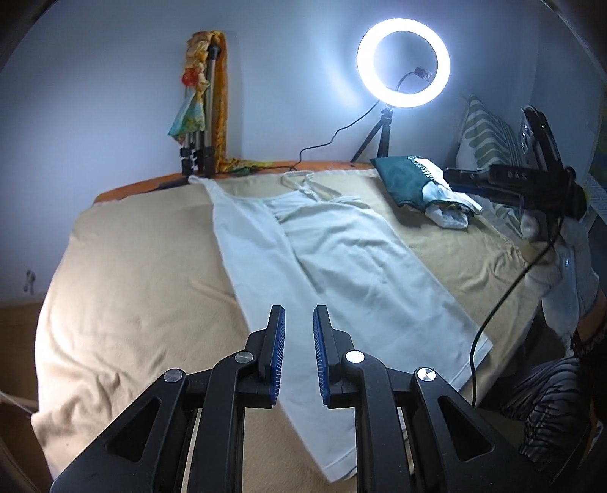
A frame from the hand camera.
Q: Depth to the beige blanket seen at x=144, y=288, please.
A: 9.7 in
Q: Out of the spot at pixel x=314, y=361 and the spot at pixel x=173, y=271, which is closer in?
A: the spot at pixel x=314, y=361
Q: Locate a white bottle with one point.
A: No white bottle in view, so I can't say.
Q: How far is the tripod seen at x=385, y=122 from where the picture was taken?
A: 21.5 in
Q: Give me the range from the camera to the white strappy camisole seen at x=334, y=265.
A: 12.0 in
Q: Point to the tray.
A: The camera can't see the tray from here.
